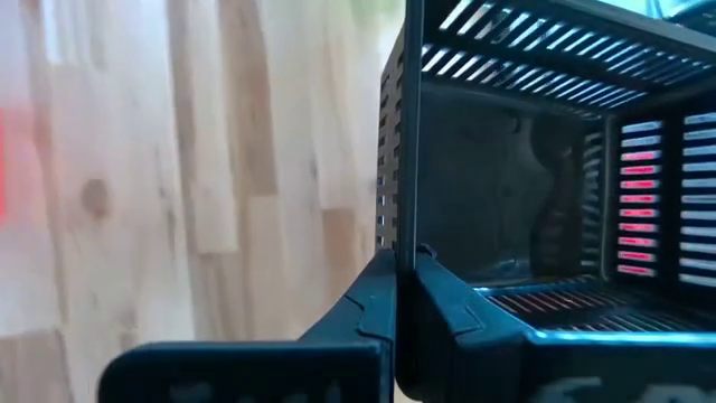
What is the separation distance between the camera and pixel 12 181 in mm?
274

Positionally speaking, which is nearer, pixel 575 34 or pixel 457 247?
pixel 575 34

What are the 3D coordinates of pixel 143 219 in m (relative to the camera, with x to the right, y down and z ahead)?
(-0.192, 0.015, 0.313)

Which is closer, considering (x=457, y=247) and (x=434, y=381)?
(x=434, y=381)

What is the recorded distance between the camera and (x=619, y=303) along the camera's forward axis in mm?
196

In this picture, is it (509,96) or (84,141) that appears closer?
(509,96)

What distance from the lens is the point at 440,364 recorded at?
0.226 ft

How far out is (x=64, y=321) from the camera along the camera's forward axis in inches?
11.23

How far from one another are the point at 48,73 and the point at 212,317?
0.242 m

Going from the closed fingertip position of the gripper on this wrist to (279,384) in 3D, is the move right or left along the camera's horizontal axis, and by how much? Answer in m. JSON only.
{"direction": "left", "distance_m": 0.019}

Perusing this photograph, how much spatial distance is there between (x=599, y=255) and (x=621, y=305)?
3.7 centimetres

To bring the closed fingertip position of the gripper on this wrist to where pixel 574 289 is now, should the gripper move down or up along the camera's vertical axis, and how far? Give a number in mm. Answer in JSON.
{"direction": "down", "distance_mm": 32}

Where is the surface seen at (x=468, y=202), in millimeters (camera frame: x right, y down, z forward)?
(56, 0, 195)

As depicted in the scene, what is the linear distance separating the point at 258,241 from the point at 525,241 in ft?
0.817

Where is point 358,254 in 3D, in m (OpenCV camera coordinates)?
(-0.007, 0.058, 0.410)

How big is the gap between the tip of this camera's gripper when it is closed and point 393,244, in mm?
9

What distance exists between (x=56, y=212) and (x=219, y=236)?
0.409 ft

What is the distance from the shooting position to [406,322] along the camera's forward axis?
92 millimetres

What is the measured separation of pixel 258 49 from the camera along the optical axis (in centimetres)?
36.5

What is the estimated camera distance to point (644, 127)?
0.215 metres

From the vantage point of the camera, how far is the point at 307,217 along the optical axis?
0.383 metres

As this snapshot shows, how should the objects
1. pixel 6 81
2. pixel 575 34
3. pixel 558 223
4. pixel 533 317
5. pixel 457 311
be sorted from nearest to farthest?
pixel 457 311 < pixel 575 34 < pixel 533 317 < pixel 558 223 < pixel 6 81

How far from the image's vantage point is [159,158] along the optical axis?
321 millimetres

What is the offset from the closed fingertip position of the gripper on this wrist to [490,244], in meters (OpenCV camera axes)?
(0.059, 0.004, 0.090)

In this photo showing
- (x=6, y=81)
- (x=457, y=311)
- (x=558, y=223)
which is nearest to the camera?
(x=457, y=311)

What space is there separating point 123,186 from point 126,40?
0.416ft

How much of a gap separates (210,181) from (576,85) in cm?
30.0
